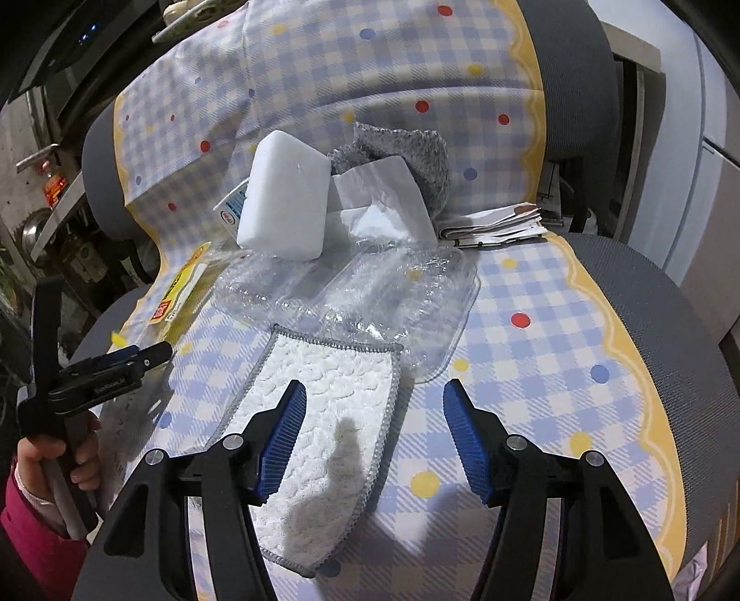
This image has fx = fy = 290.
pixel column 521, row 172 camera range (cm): 25.7
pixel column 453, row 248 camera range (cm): 22.2
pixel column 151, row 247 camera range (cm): 40.5
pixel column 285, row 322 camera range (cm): 20.9
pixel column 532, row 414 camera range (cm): 14.1
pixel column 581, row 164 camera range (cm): 23.4
